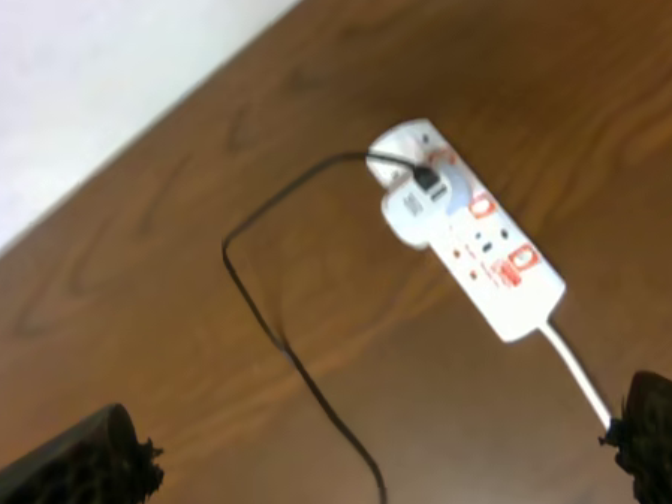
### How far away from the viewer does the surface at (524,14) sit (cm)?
Approximately 45.1cm.

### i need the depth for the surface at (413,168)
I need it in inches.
Approximately 15.7in.

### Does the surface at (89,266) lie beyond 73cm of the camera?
No.

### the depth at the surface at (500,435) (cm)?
Approximately 38.5cm.

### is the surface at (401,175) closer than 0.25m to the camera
No.

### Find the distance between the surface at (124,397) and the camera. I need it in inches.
Approximately 20.2in.

